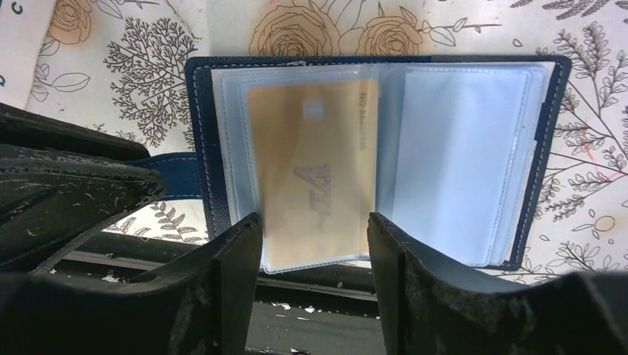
Moving sideways at a steady speed, the floral table cover at x=121, y=44 would exit the picture slowest by heading which way, left or right?
right
Pushing it toward the image centre, which direction does the card holder at x=448, y=175 go: right or left?
left
